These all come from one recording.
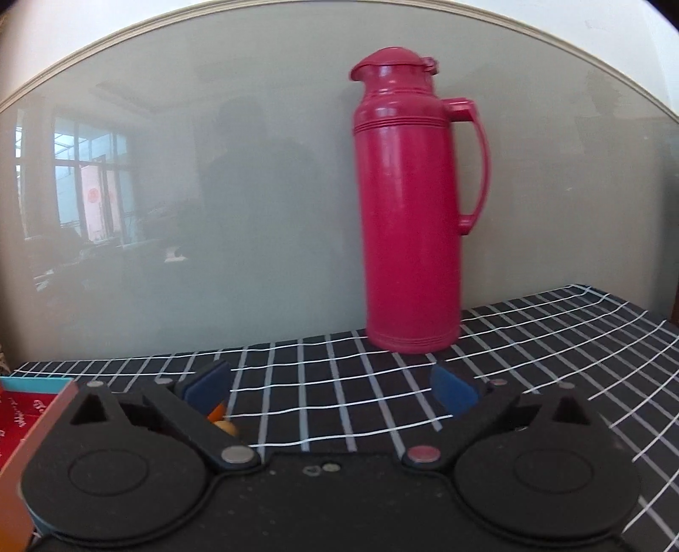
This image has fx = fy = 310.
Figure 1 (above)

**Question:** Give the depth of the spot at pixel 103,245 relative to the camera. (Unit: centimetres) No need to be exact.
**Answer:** The spot at pixel 103,245 sits about 41 centimeters away.

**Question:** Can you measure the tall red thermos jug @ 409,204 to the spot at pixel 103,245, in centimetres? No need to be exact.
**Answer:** Around 47 centimeters.

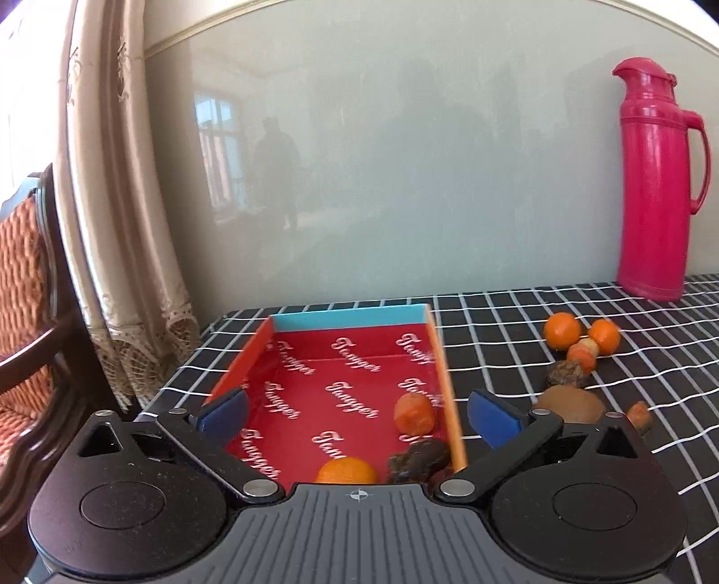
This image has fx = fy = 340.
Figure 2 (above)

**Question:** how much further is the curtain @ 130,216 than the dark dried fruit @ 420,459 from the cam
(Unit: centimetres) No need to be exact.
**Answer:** 29 centimeters.

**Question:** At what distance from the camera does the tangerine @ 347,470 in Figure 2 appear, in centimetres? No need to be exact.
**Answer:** It's roughly 18 centimeters from the lens.

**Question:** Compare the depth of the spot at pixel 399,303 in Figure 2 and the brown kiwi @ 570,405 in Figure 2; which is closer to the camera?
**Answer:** Should be the brown kiwi @ 570,405 in Figure 2.

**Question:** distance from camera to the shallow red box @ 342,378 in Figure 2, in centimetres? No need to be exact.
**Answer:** I'd estimate 33 centimeters.

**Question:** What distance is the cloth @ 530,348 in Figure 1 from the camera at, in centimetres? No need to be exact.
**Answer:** Estimated at 34 centimeters.

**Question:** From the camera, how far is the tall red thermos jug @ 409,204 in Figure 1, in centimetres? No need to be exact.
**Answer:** It's roughly 34 centimeters from the lens.

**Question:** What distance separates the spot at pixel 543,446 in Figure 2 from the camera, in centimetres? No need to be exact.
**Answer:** Roughly 7 centimeters.

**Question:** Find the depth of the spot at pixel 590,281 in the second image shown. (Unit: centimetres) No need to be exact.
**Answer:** It's about 49 centimeters away.

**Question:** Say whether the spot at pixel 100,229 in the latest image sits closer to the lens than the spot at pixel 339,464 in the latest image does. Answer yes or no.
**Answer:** no

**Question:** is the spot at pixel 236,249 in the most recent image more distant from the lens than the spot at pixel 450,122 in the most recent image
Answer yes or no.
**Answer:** yes

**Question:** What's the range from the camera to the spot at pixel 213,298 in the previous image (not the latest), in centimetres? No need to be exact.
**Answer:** It's about 46 centimeters away.

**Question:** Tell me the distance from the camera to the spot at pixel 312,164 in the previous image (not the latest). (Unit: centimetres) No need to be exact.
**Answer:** That's 43 centimeters.

